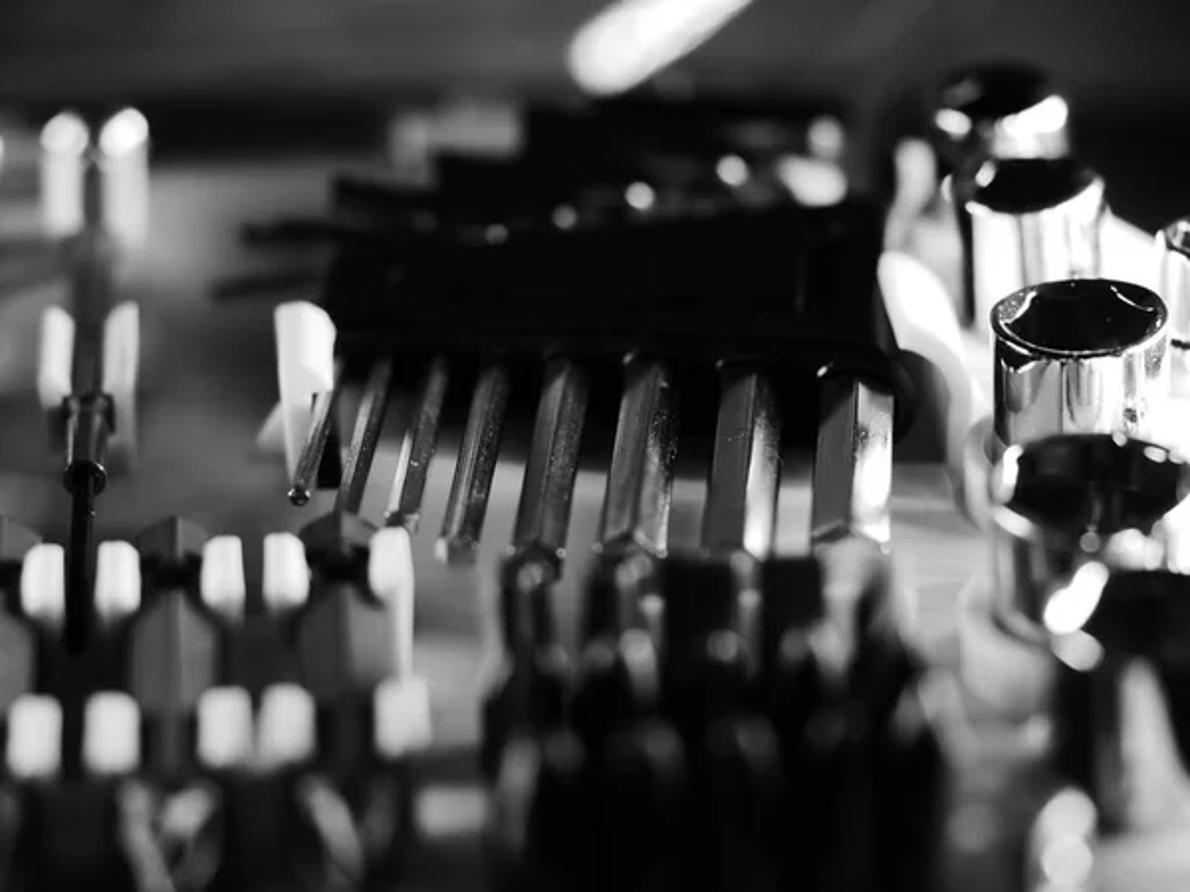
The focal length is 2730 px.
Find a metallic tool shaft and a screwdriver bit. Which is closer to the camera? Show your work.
Metallic tool shaft: pixel (552, 462), depth: about 31.9 cm
Screwdriver bit: pixel (171, 643), depth: about 29.0 cm
Compare the depths: 29.0 < 31.9
Closer to the camera: screwdriver bit
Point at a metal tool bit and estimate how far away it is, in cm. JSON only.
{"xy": [88, 421], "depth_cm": 33.6}
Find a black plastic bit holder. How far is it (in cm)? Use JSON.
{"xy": [637, 300], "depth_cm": 34.2}
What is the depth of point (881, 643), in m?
0.272
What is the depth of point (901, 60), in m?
0.481
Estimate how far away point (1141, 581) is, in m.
0.280
